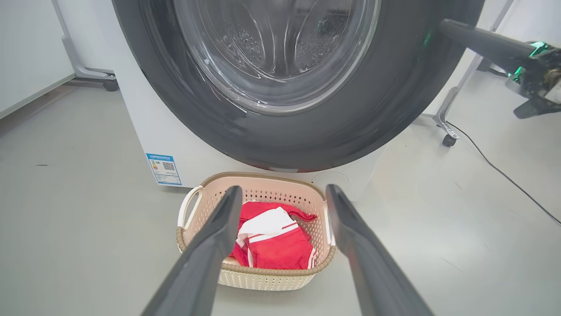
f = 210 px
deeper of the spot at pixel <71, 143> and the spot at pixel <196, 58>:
the spot at pixel <71, 143>
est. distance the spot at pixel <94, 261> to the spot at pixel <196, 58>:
16.0 inches
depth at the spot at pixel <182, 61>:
12.4 inches
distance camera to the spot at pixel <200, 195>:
16.5 inches
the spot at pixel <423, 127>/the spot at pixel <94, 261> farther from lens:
the spot at pixel <423, 127>
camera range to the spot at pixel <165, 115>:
15.8 inches
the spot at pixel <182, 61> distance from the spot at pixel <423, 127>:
43.8 inches
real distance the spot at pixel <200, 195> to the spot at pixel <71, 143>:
20.6 inches
